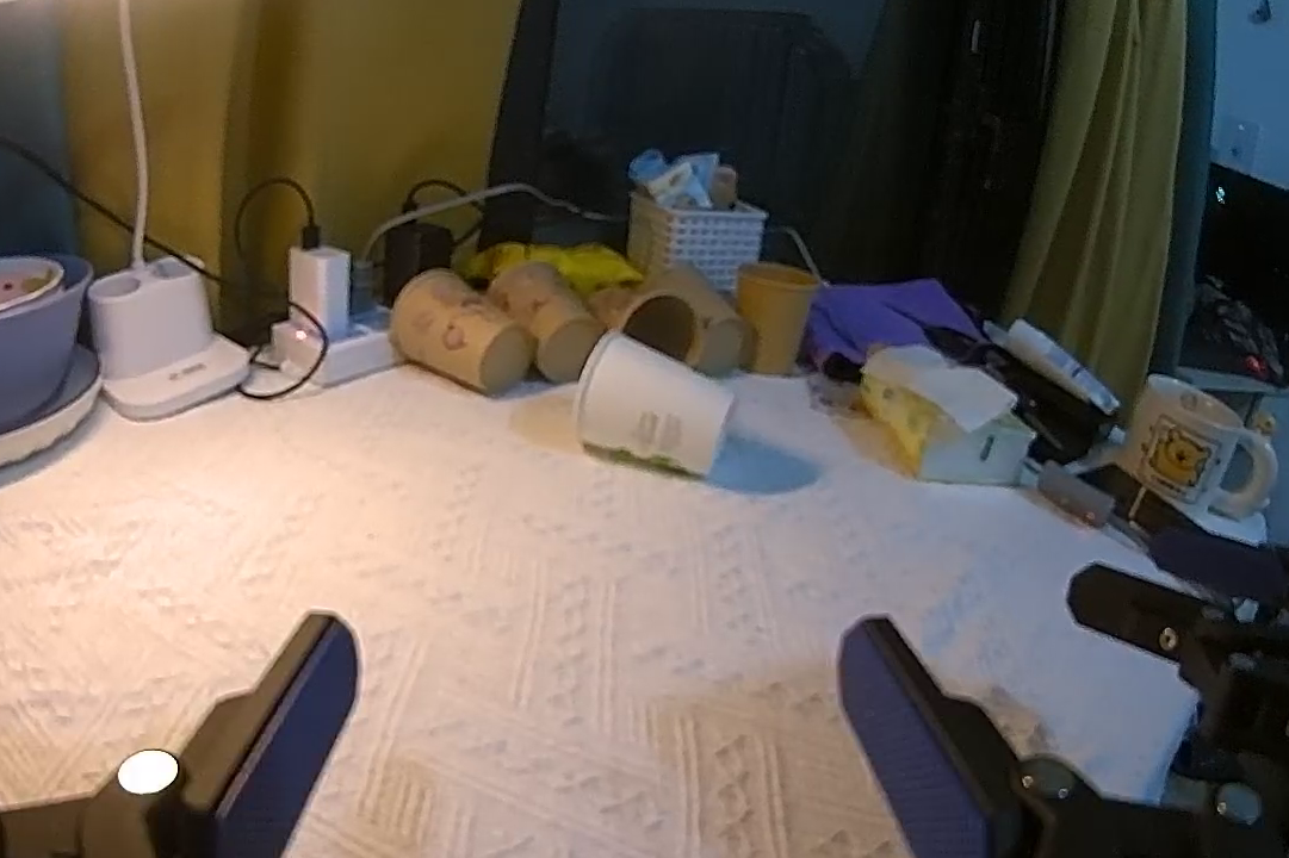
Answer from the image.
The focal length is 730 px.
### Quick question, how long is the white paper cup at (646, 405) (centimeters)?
8.6cm

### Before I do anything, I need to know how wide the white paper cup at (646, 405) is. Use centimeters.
5.9cm

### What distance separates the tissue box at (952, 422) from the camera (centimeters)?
42.8cm

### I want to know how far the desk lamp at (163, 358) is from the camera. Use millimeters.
438mm

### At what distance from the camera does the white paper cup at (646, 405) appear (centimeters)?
40.7cm

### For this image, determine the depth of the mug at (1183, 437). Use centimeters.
41.8cm

